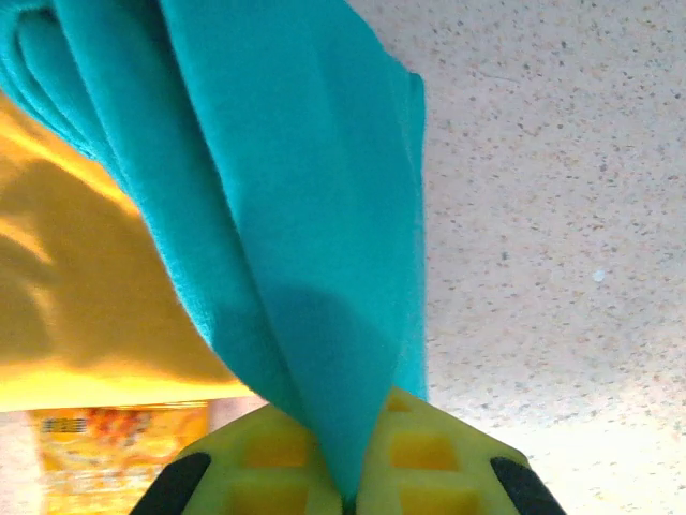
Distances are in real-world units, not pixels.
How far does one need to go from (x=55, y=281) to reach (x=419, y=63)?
0.845ft

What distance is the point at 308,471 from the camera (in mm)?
60

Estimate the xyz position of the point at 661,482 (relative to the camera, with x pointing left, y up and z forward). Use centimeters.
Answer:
(-21.8, -15.4, 28.2)

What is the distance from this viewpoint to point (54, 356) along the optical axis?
0.225 meters

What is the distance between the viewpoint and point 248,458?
0.066 m

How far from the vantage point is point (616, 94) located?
10.52 inches

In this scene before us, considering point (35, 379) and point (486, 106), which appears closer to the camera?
point (35, 379)

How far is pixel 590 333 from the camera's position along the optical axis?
27.9 cm

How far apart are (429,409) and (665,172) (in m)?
0.283

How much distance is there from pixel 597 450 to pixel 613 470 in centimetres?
1.8

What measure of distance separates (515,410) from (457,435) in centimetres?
25.2

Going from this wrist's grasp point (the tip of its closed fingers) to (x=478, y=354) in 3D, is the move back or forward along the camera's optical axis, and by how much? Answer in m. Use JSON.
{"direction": "forward", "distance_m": 0.193}

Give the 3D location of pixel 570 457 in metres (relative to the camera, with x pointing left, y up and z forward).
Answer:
(-0.158, -0.139, 0.286)

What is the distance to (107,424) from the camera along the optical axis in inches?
11.12

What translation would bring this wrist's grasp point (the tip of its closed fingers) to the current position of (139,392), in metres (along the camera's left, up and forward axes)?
(0.116, -0.042, 0.140)

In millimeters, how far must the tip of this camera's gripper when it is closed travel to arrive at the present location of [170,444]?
243

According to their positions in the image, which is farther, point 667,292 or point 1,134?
point 667,292

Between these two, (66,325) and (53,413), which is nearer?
(66,325)

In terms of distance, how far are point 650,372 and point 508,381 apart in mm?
93

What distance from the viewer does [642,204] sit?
0.888ft

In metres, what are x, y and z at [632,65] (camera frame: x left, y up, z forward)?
(-0.186, 0.123, 0.265)

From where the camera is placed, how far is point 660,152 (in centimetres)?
26.8

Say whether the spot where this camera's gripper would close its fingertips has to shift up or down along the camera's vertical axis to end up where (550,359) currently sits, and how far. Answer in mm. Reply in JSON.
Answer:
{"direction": "down", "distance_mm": 36}

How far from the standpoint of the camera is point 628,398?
28.0 cm

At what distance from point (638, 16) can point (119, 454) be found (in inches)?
17.51
